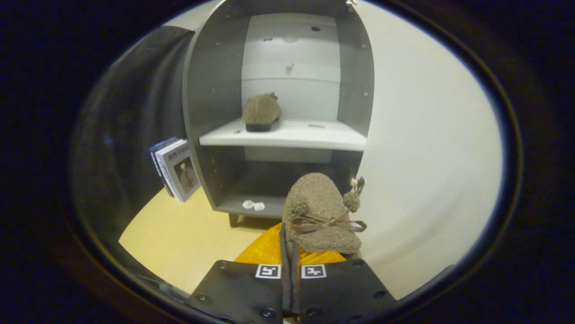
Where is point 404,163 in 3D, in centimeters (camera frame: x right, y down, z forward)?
(15.0, -0.7, 15.5)

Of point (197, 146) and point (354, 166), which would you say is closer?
point (197, 146)

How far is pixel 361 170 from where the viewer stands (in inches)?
10.89

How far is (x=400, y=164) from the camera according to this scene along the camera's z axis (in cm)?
16.3

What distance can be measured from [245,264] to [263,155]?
0.51m

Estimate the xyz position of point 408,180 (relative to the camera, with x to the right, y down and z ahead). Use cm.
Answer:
(14.9, 1.8, 14.5)

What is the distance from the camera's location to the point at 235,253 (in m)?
0.32

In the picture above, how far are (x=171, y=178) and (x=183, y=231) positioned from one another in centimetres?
22.4

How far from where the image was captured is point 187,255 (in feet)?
0.89

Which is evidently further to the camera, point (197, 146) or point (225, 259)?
point (225, 259)

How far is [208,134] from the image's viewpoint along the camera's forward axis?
0.869 ft

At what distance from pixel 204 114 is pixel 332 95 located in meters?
0.41

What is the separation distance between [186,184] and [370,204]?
2.067ft

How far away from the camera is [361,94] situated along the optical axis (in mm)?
276

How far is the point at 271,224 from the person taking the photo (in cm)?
43.0

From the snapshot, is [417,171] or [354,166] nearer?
[417,171]

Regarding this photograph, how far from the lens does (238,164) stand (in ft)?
1.56
